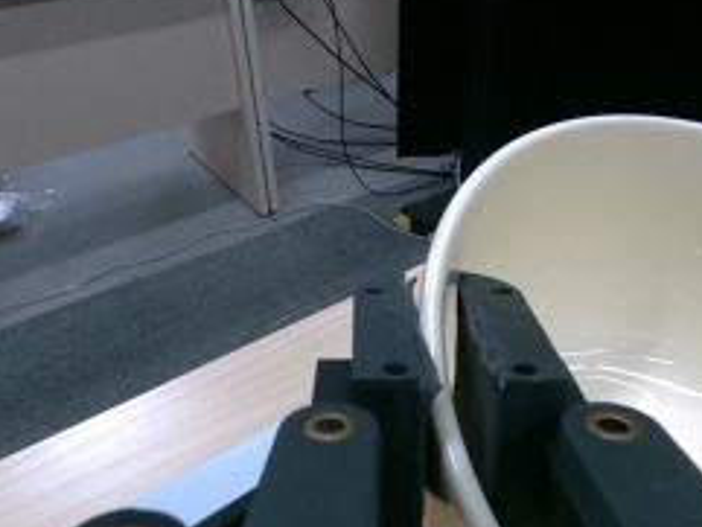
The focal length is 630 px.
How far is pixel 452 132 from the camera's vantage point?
5.390 ft

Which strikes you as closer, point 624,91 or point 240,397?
point 240,397

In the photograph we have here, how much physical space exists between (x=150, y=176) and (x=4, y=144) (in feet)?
2.21

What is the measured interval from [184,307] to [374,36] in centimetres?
86.7

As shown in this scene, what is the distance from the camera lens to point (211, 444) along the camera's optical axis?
0.37m

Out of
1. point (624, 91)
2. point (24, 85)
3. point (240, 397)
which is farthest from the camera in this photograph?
point (24, 85)

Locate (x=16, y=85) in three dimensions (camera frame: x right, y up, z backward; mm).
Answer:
(-694, 369, -1352)

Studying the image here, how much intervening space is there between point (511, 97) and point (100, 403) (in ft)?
3.67

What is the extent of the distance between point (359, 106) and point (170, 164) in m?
0.71

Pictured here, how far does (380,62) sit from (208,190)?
64.3 cm

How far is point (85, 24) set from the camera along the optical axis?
53.56 inches

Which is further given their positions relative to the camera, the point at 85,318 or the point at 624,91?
the point at 85,318

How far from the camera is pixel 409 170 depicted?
1.97 meters

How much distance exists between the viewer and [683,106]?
1.12m

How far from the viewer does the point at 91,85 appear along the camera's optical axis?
4.685 ft

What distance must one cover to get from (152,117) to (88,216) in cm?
48.5

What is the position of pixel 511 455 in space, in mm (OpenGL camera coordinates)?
(19, -23, -75)

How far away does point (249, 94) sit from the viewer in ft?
5.26

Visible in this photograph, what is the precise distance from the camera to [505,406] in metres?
0.07

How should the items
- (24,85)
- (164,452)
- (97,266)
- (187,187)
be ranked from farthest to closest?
(187,187) → (97,266) → (24,85) → (164,452)

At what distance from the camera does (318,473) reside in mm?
62

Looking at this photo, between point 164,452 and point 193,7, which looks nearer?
point 164,452

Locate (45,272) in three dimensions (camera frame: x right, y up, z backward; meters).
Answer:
(-0.779, -0.024, -1.646)
